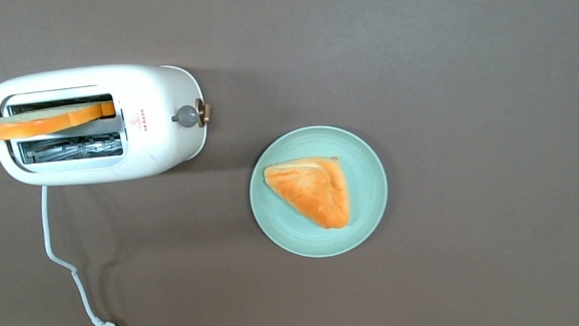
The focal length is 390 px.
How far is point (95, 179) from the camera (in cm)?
45.4
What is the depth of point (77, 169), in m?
0.454
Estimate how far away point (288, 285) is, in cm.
64.1
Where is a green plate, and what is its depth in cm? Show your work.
Pixel: (288, 229)
Opposite edges: (253, 170), (383, 213)
Apparent span = sqrt((383 - 253)^2 + (213 - 170)^2) = 137 px
True span ≈ 20.1 cm
Depth = focal length * true span / apparent span = 390 * 20.1 / 137 = 57.2 cm
